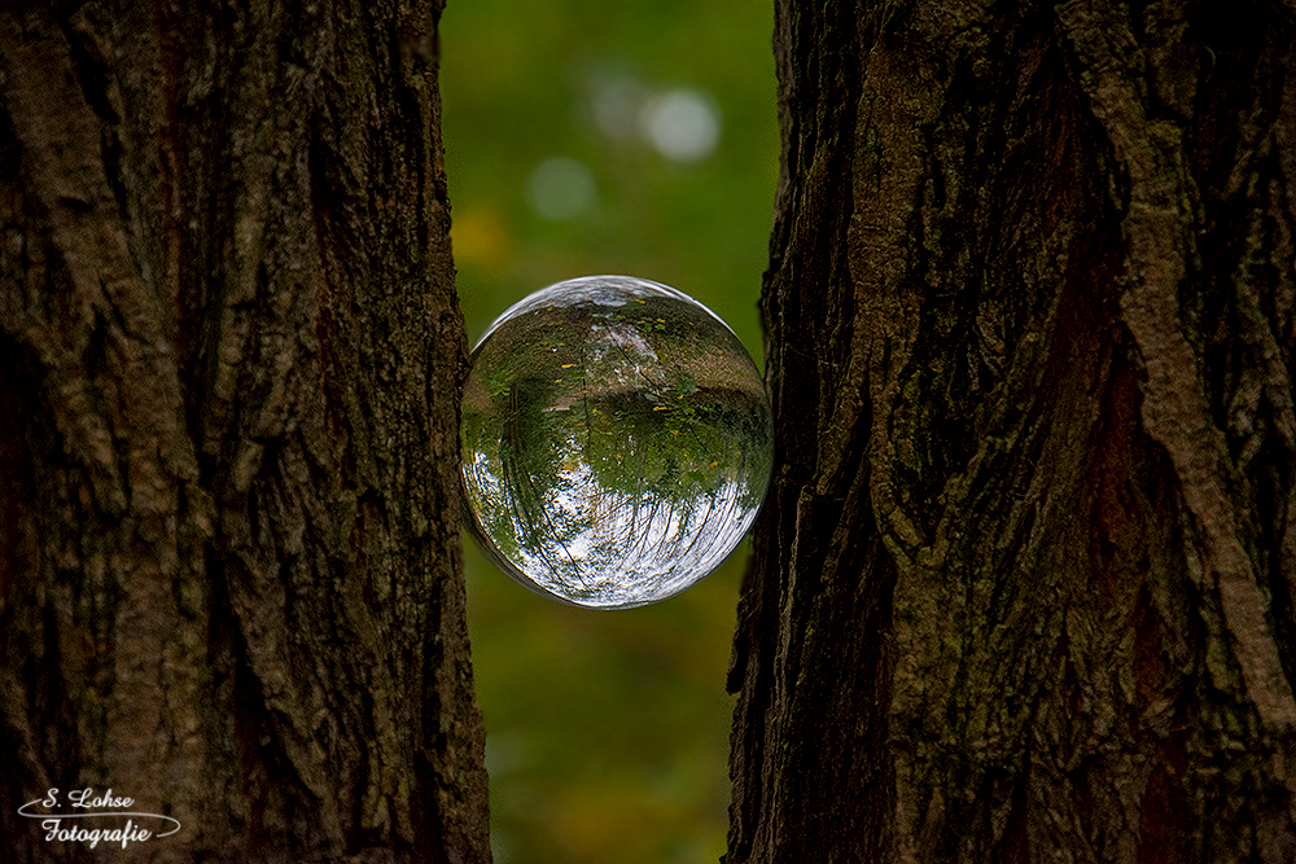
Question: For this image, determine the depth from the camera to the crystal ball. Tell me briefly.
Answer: The depth of the crystal ball is 404 mm.

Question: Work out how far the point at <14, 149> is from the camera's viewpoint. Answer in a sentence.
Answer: Along the camera's viewing axis, the point at <14, 149> is 356 mm out.

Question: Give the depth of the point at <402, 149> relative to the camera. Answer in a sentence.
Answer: In this image, the depth of the point at <402, 149> is roughly 387 mm.

